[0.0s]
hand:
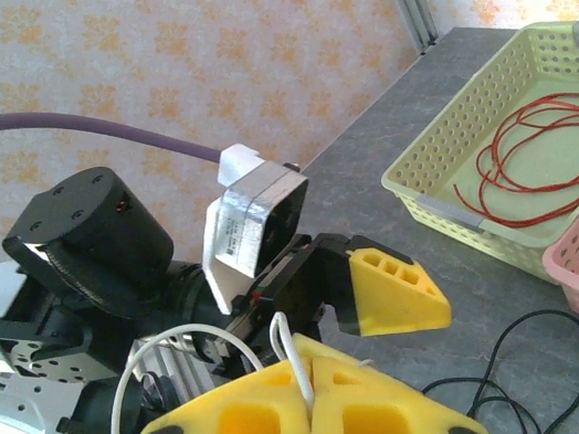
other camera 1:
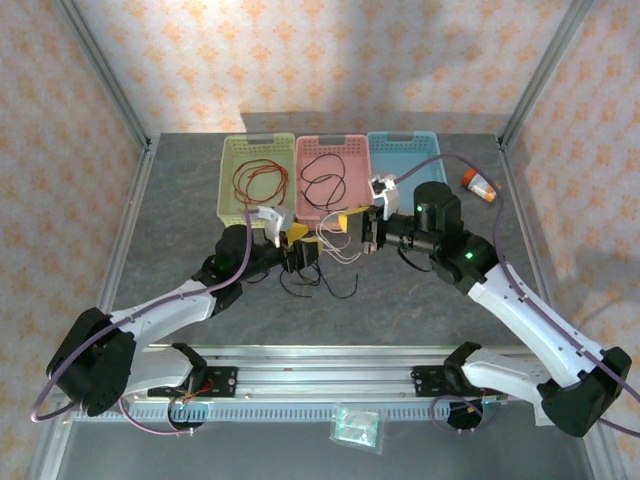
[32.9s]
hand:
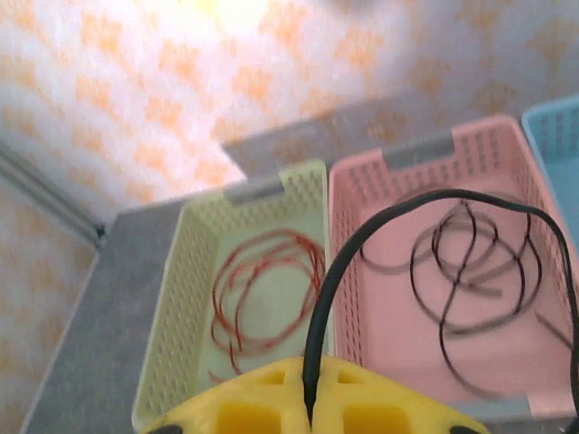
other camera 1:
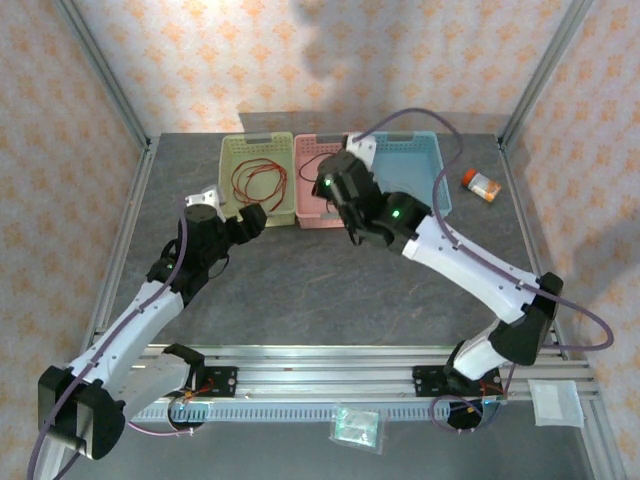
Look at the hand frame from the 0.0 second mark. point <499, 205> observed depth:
473 mm.
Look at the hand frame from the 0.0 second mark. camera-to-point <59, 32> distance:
588 mm.
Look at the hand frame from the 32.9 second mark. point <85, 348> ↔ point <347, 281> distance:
412 mm.
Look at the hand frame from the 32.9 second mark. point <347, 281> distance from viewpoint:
455 mm.
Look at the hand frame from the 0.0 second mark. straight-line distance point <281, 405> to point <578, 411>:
357 mm.
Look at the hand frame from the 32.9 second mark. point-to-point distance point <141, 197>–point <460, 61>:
554 mm.
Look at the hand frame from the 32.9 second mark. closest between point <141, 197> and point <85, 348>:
Point <85, 348>.
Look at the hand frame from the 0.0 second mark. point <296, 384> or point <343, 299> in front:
Point <296, 384>.
